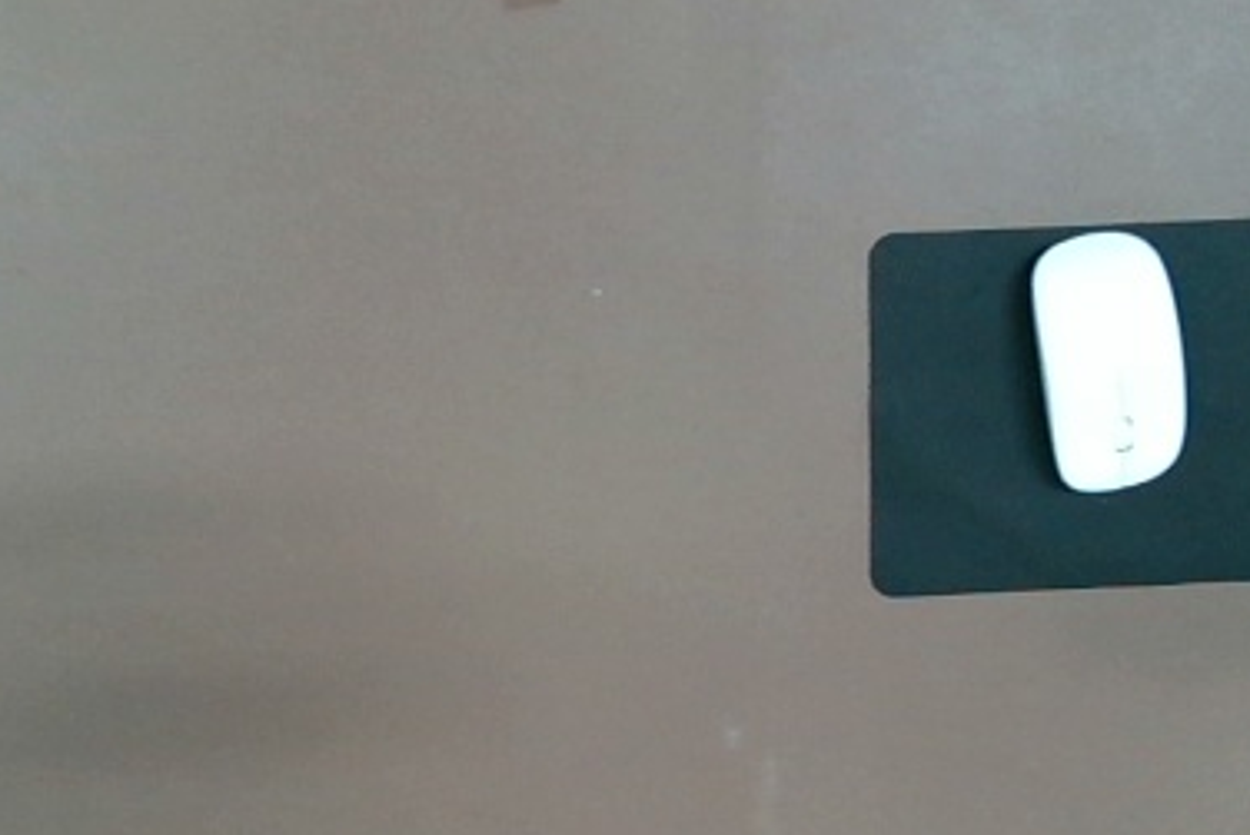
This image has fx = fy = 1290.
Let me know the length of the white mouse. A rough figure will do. 112 millimeters
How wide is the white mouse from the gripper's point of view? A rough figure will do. 61 millimeters
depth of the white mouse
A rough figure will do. 549 millimeters
